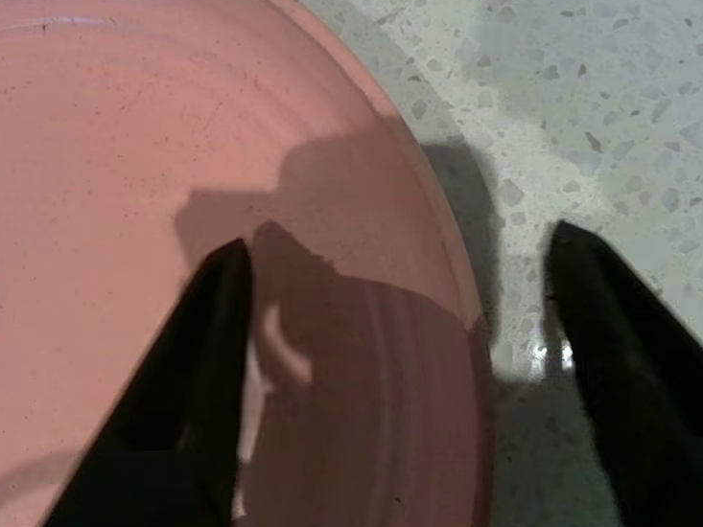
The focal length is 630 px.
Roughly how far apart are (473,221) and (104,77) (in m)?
0.09

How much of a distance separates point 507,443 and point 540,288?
1.23 inches

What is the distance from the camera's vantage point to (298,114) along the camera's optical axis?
0.13m

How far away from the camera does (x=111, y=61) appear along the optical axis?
13.8cm

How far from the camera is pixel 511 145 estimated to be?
127 mm

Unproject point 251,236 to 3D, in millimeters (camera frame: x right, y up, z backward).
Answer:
(-21, 6, -133)

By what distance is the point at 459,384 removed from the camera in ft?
0.37

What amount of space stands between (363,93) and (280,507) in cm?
8.5

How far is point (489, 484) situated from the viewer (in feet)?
0.36

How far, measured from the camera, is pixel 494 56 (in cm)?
13.0

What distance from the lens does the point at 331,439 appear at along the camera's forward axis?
0.412 feet

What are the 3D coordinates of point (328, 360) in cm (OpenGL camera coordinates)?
(-0.5, -2.0, -12.7)

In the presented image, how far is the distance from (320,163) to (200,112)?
0.03m

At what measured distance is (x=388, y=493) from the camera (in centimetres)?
12.0

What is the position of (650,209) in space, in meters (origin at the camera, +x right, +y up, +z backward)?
(0.058, 0.010, -0.119)

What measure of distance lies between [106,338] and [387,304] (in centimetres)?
6.5

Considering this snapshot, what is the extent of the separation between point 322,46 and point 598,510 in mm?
103

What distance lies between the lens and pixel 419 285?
11.8 cm
